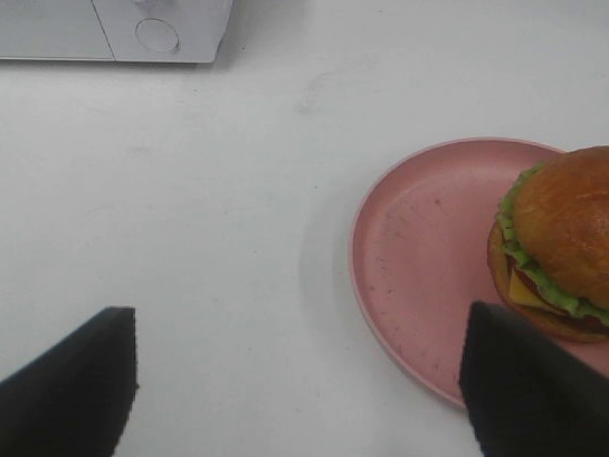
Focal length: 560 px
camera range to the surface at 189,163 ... 46 centimetres.
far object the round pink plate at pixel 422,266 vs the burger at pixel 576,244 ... The round pink plate.
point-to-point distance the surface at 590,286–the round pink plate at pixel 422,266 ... 11 centimetres.
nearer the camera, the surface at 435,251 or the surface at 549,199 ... The surface at 549,199.
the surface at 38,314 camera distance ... 39 centimetres.
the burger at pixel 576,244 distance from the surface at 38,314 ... 34 centimetres.
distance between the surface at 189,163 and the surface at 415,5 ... 29 centimetres.
